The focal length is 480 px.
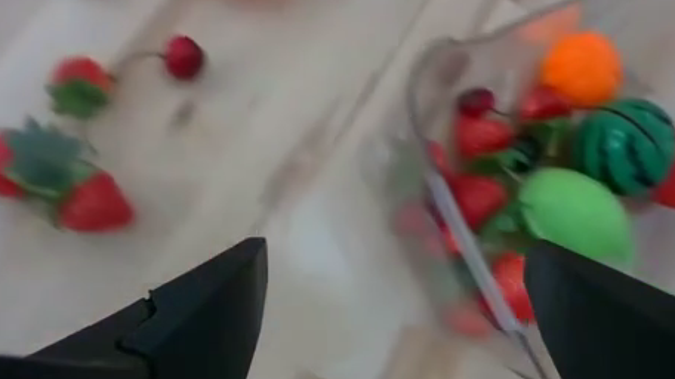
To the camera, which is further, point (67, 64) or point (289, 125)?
point (289, 125)

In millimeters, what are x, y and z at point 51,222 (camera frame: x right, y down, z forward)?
(-145, 17, 247)

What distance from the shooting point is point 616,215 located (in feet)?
0.908

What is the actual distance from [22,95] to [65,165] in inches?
2.09

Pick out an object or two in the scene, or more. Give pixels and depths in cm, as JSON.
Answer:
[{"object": "lime-green ball", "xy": [576, 215], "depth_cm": 26.9}, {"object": "striped melon", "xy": [623, 145], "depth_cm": 27.4}]

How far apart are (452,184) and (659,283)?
7.20 inches

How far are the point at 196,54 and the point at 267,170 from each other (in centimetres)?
7.5

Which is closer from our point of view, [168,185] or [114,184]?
[114,184]

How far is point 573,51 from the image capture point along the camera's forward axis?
0.305 meters

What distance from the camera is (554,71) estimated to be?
0.312 m

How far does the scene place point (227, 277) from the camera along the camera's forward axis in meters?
0.084

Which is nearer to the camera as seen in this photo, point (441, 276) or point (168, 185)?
point (168, 185)

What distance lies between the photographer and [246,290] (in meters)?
0.091

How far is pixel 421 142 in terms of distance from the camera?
1.001ft

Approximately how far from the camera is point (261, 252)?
0.333 ft

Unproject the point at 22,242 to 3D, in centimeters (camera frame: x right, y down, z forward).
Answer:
(-15.8, 2.6, 24.6)

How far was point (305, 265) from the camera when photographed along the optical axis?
0.909 feet

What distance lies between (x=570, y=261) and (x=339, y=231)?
20.0cm
